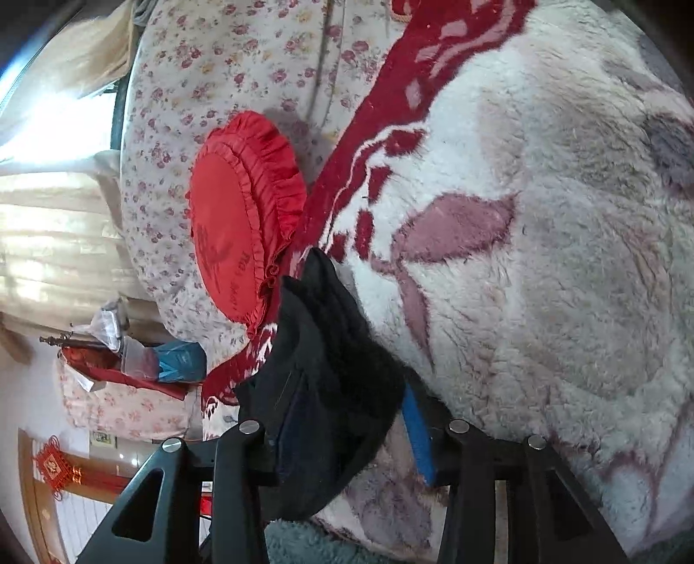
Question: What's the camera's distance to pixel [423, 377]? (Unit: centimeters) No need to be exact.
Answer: 10 centimeters from the camera.

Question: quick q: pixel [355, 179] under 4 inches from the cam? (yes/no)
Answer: no

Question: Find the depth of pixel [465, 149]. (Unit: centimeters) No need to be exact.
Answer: Its depth is about 9 centimeters.

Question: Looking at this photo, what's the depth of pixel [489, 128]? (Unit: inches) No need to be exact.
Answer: Pixel [489, 128] sits about 3 inches away.

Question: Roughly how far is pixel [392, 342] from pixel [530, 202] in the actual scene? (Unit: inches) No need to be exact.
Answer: Best guess: 3 inches.

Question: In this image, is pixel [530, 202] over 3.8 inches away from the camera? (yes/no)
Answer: no

